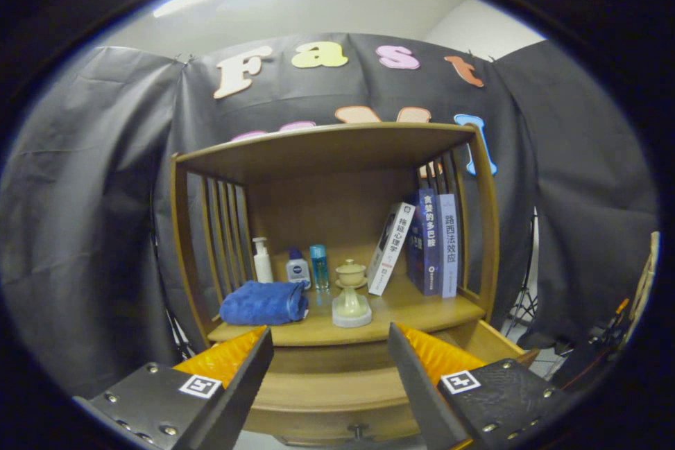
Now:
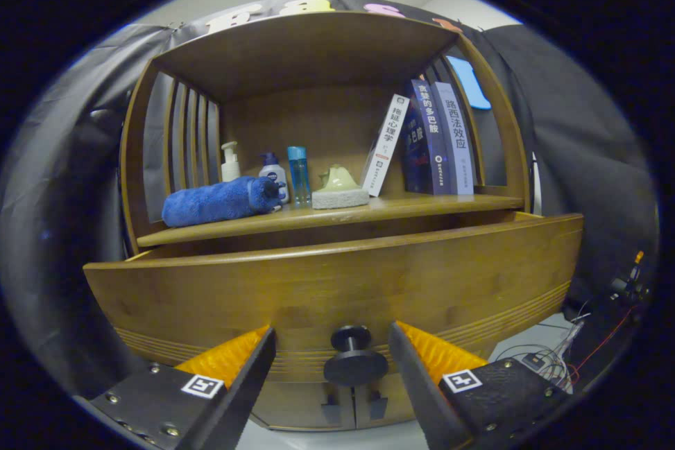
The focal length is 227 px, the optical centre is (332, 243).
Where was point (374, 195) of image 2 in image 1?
[379, 295]
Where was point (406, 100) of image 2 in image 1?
[411, 209]
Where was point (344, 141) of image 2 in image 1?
[357, 228]
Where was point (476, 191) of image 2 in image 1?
[458, 293]
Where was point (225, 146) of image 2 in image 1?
[256, 240]
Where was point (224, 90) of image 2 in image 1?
[248, 178]
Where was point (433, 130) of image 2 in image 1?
[431, 244]
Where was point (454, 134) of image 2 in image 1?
[447, 249]
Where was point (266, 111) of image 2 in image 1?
[289, 199]
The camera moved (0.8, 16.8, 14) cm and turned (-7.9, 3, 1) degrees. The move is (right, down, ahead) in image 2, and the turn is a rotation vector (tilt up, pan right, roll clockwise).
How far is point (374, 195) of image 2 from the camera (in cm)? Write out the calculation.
Match in image 1: (379, 295)
Lens distortion: too large to triangulate
Estimated depth ≈ 41.7 cm
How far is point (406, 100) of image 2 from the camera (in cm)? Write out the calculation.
Match in image 1: (411, 209)
Lens distortion: too large to triangulate
Estimated depth ≈ 35.3 cm
